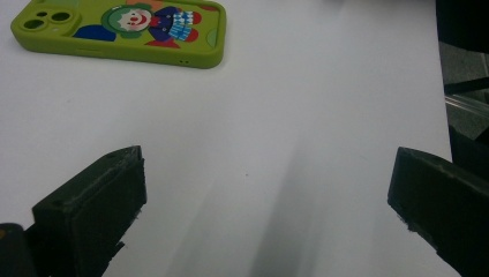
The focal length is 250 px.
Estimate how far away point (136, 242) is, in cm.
12.0
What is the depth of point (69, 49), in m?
0.178
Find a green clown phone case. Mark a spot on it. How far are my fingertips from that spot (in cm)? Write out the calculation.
Where the fingertips would meet: at (267, 152), depth ≈ 11.2 cm
Green clown phone case: at (168, 31), depth ≈ 19.5 cm
Ahead = object depth − fingertip depth = 19.5 − 11.2 = 8.3 cm
Right of the fingertips ≈ -6.9 cm
Down from the fingertips ≈ -9.0 cm
Straight-line distance = √(ahead² + right² + down²) = √(8.3² + (-6.9)² + (-9.0)²) = 14.1 cm
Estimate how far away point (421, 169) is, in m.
0.073
